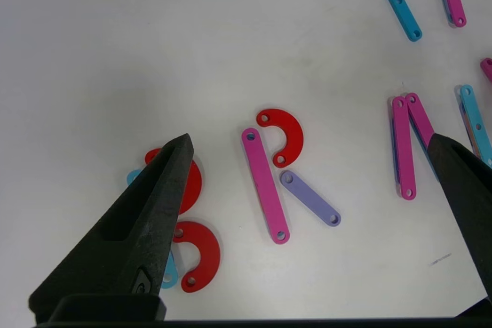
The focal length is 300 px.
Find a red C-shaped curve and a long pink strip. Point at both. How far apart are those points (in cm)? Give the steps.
Red C-shaped curve: pixel (276, 117), depth ~ 34.9 cm
Long pink strip: pixel (403, 156), depth ~ 37.6 cm
Difference across the image ~ 16.3 cm
Depth difference = 37.6 - 34.9 = 2.7 cm
Distance = sqrt(difference across the image**2 + depth difference**2) = sqrt(16.3**2 + 2.7**2) = 16.5 cm
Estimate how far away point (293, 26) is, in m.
0.372
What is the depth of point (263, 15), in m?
0.365
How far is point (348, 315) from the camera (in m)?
0.348
